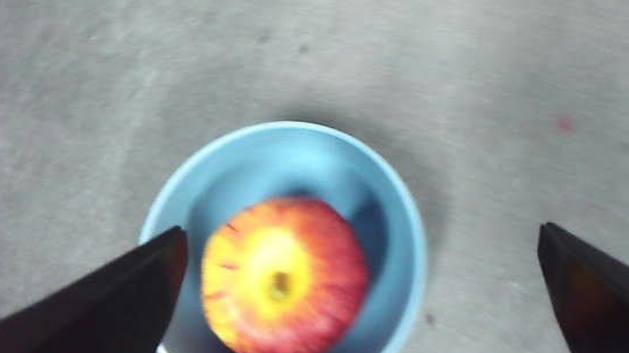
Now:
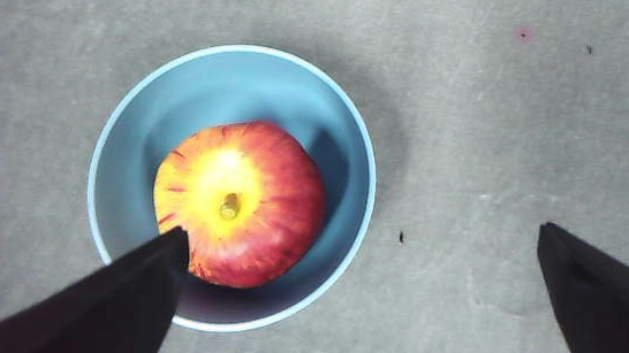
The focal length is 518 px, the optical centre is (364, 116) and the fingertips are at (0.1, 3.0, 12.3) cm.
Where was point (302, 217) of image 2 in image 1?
[348, 305]
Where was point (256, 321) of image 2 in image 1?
out of view
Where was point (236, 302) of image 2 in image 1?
out of view
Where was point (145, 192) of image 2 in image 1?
[192, 262]
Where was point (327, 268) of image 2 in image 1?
out of view
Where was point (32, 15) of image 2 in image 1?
[84, 55]
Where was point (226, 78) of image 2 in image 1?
[277, 147]
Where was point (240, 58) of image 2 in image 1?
[293, 133]
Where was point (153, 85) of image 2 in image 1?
[211, 153]
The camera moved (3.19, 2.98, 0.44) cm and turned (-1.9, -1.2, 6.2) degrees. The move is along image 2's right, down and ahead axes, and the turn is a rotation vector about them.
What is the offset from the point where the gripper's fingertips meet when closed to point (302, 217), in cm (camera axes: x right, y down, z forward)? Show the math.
Same point in image 1: (348, 305)
Lens distortion: small
Corrected for the turn = (348, 305) rotated by (1.9, 1.2, -6.2) degrees = (378, 286)
Shift in x = 378 - 302 = 76 px
Pixels from centre = 378 - 364 = 14 px
Depth = (focal length * move right - pixels from centre * move ahead) / shift = (518 * 3.19 - 14 * 0.44) / 76 = (1652.42 - 6.16) / 76 = 1646.26 / 76 = 21.7 cm
Right of the camera = (x - centre x) * depth / focal length = (302 - 364) * 21.7 / 518 = -2.6 cm
Down from the camera = (y - centre y) * depth / focal length = (217 - 116) * 21.7 / 518 = 4.2 cm
From the fingertips = (right, down, depth) - fingertips = (-2.6, 4.2, 21.7) - (0.1, 3.0, 12.3) = (-2.7, 1.2, 9.4) cm
Between the fingers? no
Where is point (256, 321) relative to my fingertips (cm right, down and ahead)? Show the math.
Same point in image 1: out of view, so can't triangulate
Estimated depth ~ 21.0 cm
Right of the camera = (x - centre x) * depth / focal length = (256 - 364) * 21.0 / 518 = -4.4 cm
Down from the camera = (y - centre y) * depth / focal length = (321 - 116) * 21.0 / 518 = 8.3 cm
From the fingertips = (right, down, depth) - fingertips = (-4.4, 8.3, 21.0) - (0.1, 3.0, 12.3) = (-4.5, 5.3, 8.7) cm
Between the fingers? no
